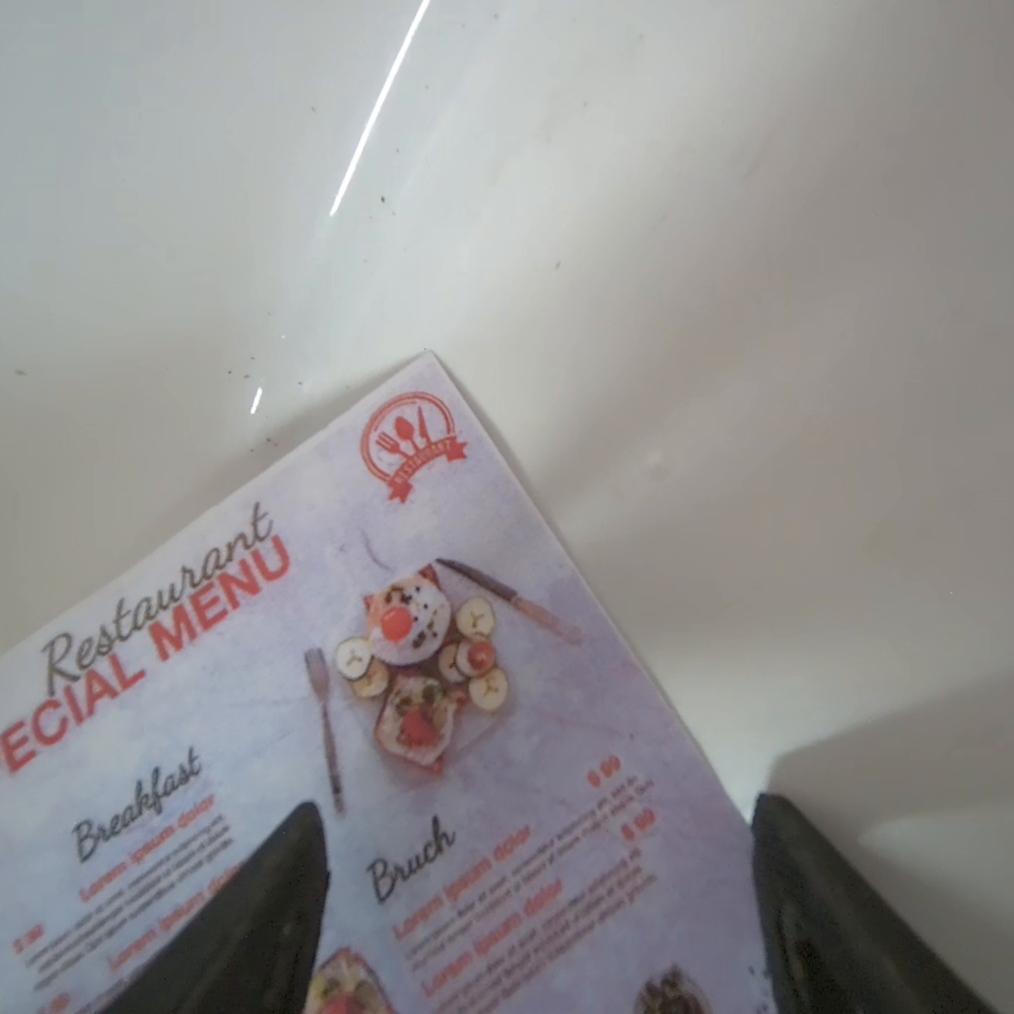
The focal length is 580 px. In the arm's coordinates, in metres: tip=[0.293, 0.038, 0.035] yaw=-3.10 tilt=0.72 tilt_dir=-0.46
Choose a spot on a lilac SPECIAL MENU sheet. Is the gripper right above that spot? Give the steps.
Lilac SPECIAL MENU sheet: at (364, 647)
Going straight down, the gripper lands at: (568, 818)
Gap right in the picture ~ -0.041 m
Gap up in the picture ~ 0.023 m
Picture right, in the arm's axes = (cos(yaw), sin(yaw)) = (cos(-3.10), sin(-3.10)) = (-0.999, -0.042)
Picture up, in the arm's axes = (-sin(yaw), cos(yaw)) = (0.042, -0.999)
Move = gap right * picture right + gap up * picture up = -0.041 * (-0.999, -0.042) + 0.023 * (0.042, -0.999) = (0.042, -0.021) m
Goal = tip + move = (0.293, 0.038) + (0.042, -0.021) = (0.335, 0.017) m
Length of the move = sqrt(0.042**2 + (-0.021)**2) = 0.047 m
Lined up (within 0.02 m)? 0.047 >= 0.02, so no
